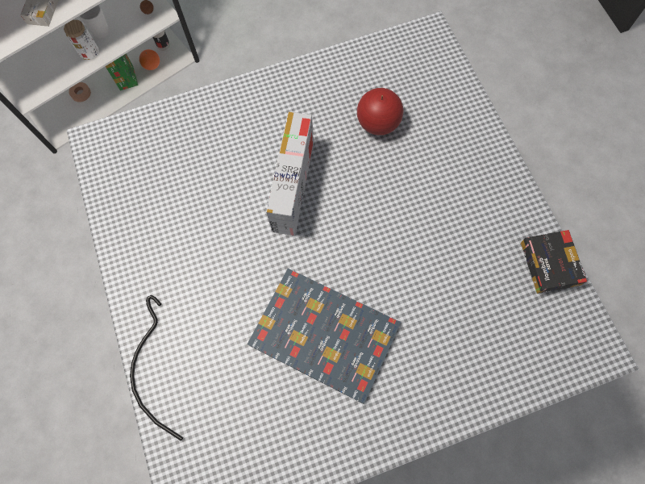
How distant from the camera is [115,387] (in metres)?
1.613

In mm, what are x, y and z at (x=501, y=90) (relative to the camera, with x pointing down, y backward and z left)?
(-533, -1926, -632)

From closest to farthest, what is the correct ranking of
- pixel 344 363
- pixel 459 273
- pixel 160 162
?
pixel 344 363 → pixel 459 273 → pixel 160 162

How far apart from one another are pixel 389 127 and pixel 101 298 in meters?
1.179

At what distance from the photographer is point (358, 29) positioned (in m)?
2.025

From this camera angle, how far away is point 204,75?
6.465ft

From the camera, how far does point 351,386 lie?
2.668 ft

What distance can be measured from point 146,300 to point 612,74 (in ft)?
5.988

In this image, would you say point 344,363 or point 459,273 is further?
point 459,273

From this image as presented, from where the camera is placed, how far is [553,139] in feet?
6.099

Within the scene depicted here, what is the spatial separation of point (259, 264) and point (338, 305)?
5.73 inches

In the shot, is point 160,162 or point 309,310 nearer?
point 309,310

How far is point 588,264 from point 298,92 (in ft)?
3.872

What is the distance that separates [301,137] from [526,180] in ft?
1.280

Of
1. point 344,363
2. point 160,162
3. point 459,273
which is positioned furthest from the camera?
point 160,162

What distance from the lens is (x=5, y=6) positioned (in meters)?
1.544

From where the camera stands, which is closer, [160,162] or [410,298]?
[410,298]

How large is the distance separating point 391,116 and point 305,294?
1.070 ft

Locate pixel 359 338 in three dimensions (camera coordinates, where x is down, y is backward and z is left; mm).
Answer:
(147, -837, -57)

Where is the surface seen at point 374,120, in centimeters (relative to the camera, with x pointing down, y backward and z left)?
(-20.1, -90.7, -8.6)

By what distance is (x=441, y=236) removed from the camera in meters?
0.899

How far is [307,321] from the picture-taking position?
0.847 metres

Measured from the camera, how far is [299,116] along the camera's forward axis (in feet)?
2.877
